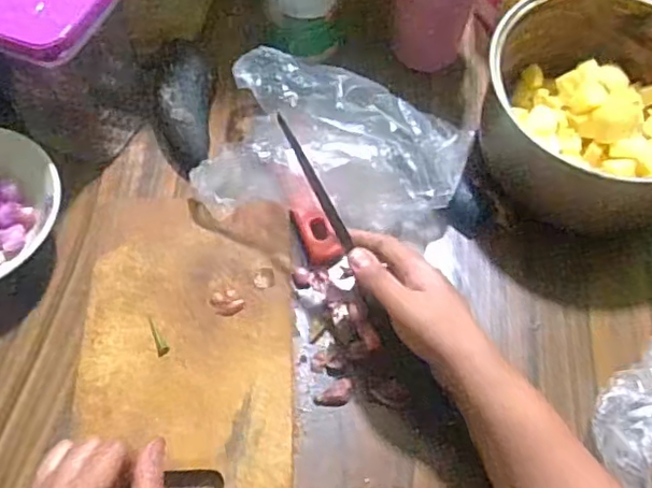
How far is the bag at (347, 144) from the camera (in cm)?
53.9
